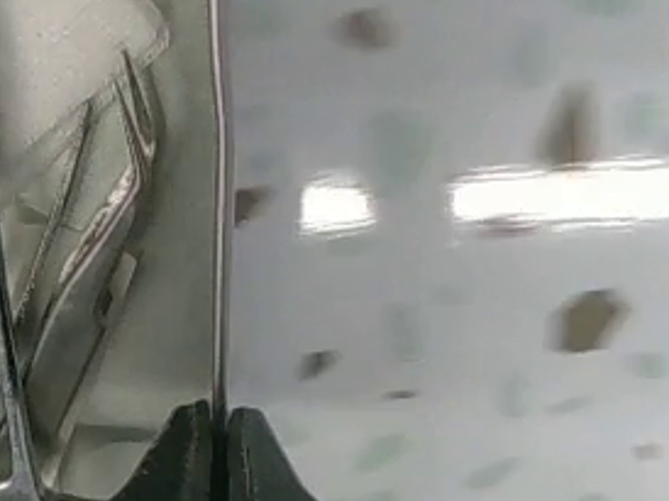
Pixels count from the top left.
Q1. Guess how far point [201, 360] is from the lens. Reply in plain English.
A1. The distance between the lens and point [201, 360] is 0.223 metres.

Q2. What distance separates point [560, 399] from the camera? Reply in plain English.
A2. Point [560, 399] has a depth from the camera of 0.249 metres.

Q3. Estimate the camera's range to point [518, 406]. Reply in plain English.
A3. From the lens, point [518, 406] is about 0.251 metres away.

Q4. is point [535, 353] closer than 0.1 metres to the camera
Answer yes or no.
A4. no

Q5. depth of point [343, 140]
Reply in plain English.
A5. The estimated depth of point [343, 140] from the camera is 0.224 metres.

